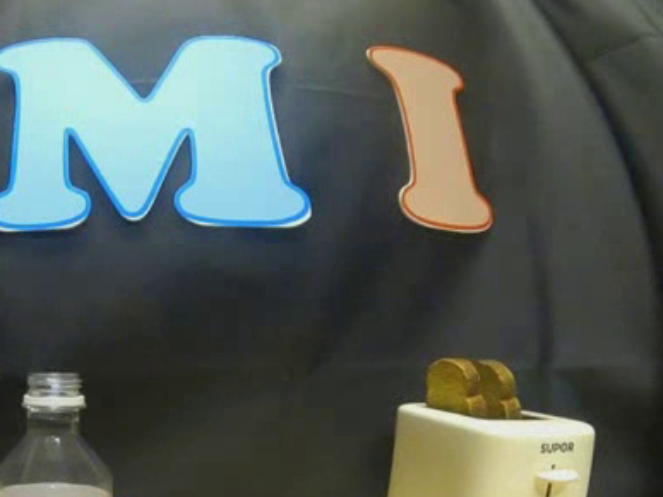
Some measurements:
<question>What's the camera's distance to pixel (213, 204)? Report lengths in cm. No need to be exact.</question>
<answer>The camera is 58cm from pixel (213, 204).</answer>
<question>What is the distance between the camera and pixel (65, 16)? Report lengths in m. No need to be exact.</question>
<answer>It's about 0.63m away.</answer>
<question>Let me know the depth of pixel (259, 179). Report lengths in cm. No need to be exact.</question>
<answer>Roughly 61cm from the viewpoint.</answer>
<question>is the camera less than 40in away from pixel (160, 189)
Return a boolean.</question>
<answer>true</answer>
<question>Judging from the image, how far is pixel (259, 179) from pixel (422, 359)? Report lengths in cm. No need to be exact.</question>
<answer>My estimate is 28cm.</answer>
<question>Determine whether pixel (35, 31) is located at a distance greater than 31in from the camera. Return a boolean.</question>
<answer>false</answer>
